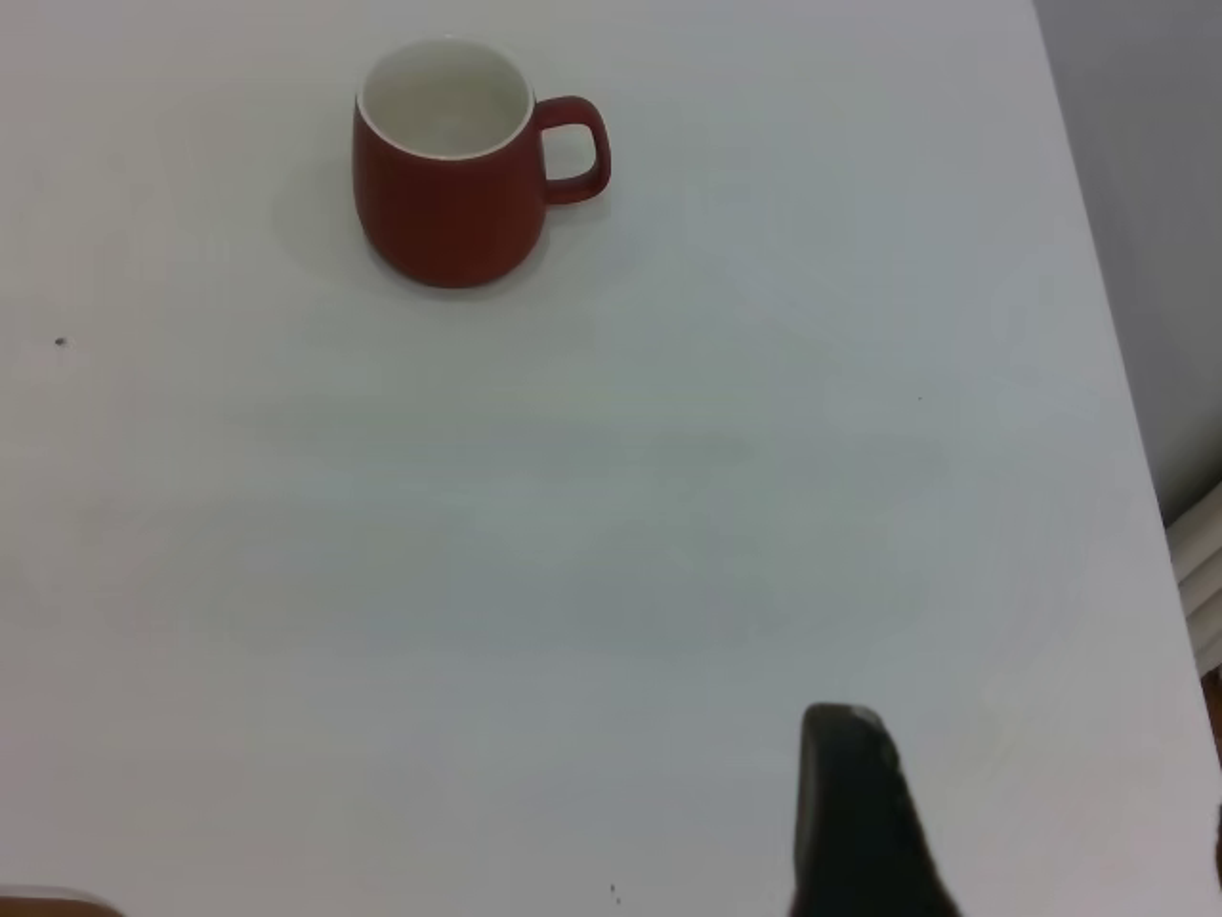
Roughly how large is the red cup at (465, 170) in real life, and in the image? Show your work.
Real span ≈ 11.2 cm
Edge pixels: (407, 278), (518, 73)
Apparent span = √((518 - 407)² + (278 - 73)²) = 233 px
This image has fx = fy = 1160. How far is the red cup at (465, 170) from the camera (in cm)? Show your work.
Depth = focal length · real span / apparent span = 1160 · 11.2 / 233 = 55.8 cm
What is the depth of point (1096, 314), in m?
0.61
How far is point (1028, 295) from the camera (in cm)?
61.5
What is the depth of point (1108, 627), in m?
0.52
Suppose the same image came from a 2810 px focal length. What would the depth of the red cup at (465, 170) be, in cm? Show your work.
Depth = focal length · real span / apparent span = 2810 · 11.2 / 233 = 135.1 cm
